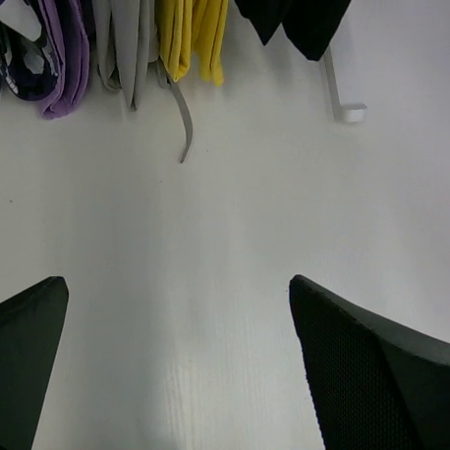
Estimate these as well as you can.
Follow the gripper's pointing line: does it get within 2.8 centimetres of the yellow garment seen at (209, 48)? No
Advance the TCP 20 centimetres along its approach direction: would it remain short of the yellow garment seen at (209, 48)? Yes
